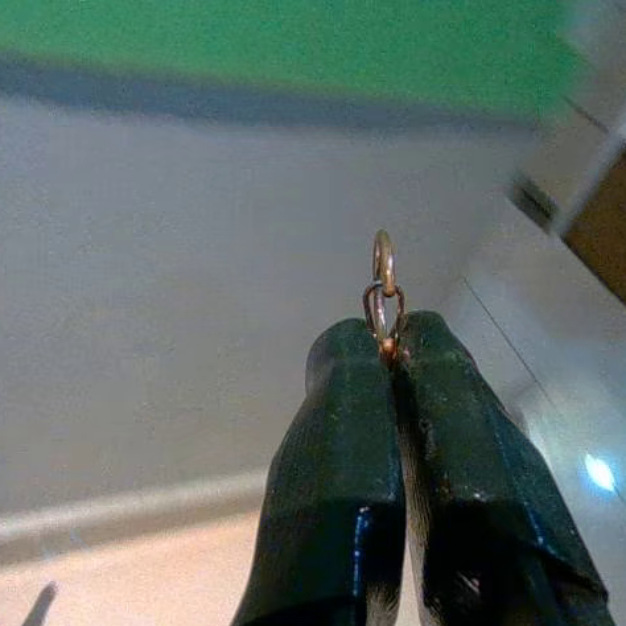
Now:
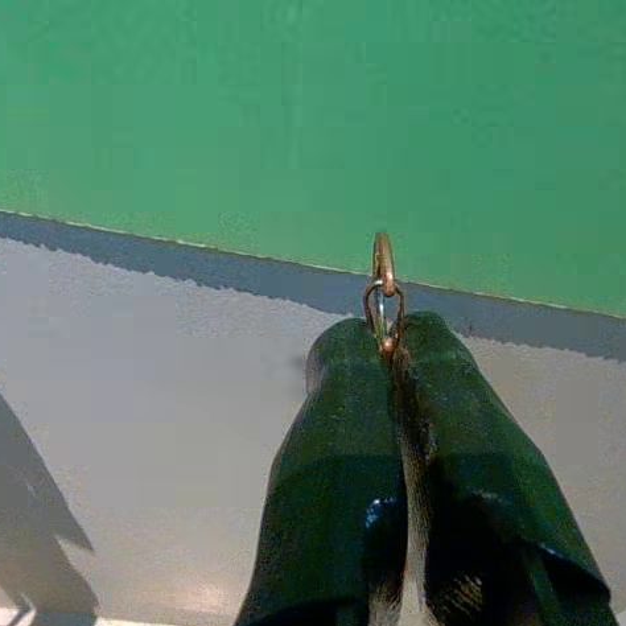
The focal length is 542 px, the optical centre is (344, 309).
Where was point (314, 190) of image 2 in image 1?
[173, 38]
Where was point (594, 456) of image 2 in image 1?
[359, 218]
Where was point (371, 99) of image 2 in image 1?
out of view
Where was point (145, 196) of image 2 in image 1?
[74, 48]
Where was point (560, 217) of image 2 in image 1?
[300, 46]
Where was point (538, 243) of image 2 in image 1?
[293, 63]
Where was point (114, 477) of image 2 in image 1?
[39, 316]
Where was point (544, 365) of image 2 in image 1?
[315, 148]
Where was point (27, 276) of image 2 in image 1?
out of view
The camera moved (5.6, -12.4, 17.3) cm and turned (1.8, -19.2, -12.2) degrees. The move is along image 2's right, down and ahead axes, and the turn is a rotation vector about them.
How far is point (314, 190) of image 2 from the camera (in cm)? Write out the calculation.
Match in image 1: (173, 38)
Lens distortion: small
With the camera's turn undone = (173, 38) rotated by (-1.8, 19.2, 12.2) degrees = (416, 57)
Disparity in y = 57 - 190 = -133 px
Pixels from centre = 57 - 309 = -252 px
Depth = (focal length * move down - pixels from centre * move ahead) / disparity = (542 * (-12.4) - (-252) * 17.3) / (-133) = (-6720.8 - (-4359.6)) / (-133) = -2361.2 / (-133) = 17.8 cm
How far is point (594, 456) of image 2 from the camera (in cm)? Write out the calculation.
Match in image 1: (359, 218)
Lens distortion: small
With the camera's turn undone = (359, 218) rotated by (-1.8, 19.2, 12.2) degrees = (567, 255)
Disparity in y = 255 - 456 = -201 px
Pixels from centre = 255 - 309 = -54 px
Depth = (focal length * move down - pixels from centre * move ahead) / disparity = (542 * (-12.4) - (-54) * 17.3) / (-201) = (-6720.8 - (-934.2)) / (-201) = -5786.6 / (-201) = 28.8 cm
